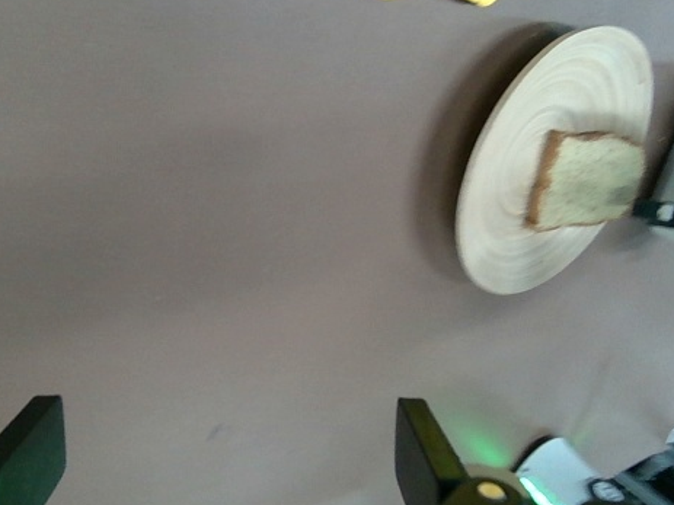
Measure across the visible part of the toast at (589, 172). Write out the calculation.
Real size ≈ 11.0 cm
Edge pixels: (574, 226), (601, 133)
Size in the image = sqrt((601 - 574)^2 + (226 - 133)^2) = 97 px
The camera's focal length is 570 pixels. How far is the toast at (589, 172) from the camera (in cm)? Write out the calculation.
Depth = focal length * real size / size in the image = 570 * 11.0 / 97 = 64.6 cm
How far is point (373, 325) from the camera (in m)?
0.608
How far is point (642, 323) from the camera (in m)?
1.007
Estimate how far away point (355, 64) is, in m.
0.462
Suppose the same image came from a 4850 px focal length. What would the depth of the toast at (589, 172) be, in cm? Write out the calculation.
Depth = focal length * real size / size in the image = 4850 * 11.0 / 97 = 550.0 cm
